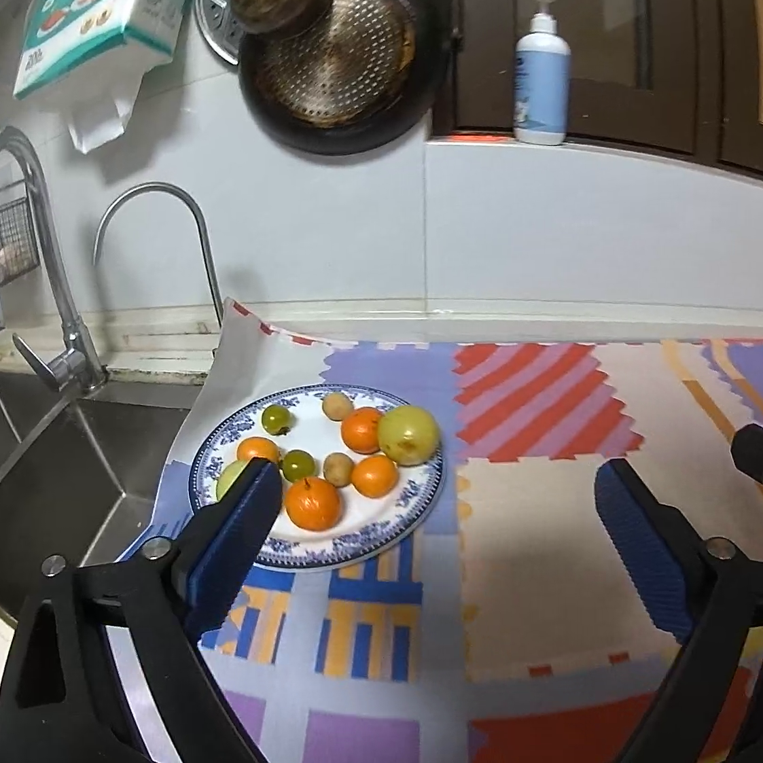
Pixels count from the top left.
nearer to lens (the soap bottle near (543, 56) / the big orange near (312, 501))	The big orange
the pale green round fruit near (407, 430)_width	48 millimeters
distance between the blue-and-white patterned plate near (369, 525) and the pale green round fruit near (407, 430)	77 millimeters
